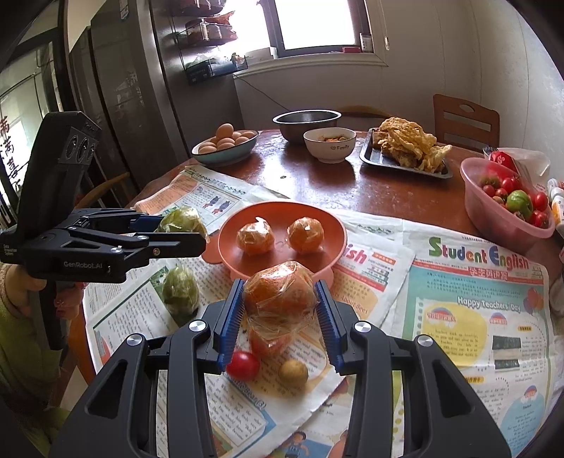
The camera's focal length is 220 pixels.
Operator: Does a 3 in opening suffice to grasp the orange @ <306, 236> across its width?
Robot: Yes.
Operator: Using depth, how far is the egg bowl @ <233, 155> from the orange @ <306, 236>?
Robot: A straight line from the egg bowl @ <233, 155> to the orange @ <306, 236> would be 13.9 in long.
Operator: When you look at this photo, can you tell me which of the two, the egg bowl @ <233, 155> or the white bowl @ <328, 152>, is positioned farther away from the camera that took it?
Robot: Of the two, the egg bowl @ <233, 155> and the white bowl @ <328, 152>, the farther is the egg bowl.
